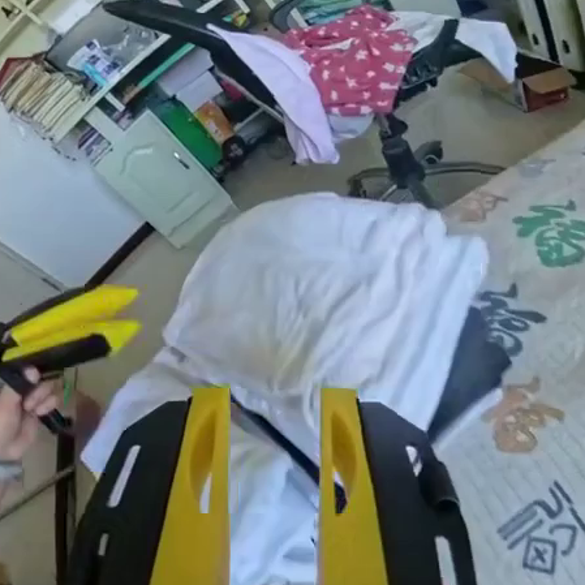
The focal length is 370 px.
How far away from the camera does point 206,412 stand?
0.316 ft

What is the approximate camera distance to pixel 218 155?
6.297ft

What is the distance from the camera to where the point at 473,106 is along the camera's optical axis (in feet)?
4.68

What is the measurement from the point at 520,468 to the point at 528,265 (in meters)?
0.20

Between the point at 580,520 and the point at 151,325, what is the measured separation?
171.0cm

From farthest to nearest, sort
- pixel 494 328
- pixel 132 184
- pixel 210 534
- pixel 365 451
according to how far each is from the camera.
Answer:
pixel 132 184
pixel 494 328
pixel 365 451
pixel 210 534

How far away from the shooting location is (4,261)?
1.88m

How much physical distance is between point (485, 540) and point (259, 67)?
76.1 centimetres

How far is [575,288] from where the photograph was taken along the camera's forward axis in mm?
285

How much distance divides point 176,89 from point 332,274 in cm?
185.4

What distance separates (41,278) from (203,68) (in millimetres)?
1640

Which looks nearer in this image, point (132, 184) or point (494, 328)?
point (494, 328)

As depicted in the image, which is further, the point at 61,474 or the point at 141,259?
the point at 141,259

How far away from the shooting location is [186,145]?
1.72m

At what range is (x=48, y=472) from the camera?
3.923ft

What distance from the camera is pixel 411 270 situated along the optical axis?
214 mm

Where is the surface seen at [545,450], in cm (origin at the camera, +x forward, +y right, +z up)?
(21.4, 18.7, -10.0)

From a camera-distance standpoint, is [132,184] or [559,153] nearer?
[559,153]

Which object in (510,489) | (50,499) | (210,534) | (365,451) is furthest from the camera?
(50,499)

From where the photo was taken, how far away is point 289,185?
5.653ft

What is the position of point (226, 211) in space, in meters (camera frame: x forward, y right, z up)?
(1.899, -0.333, 0.425)

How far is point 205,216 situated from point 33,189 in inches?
42.58

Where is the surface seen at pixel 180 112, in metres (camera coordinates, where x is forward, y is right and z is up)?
(1.705, -0.521, 0.908)
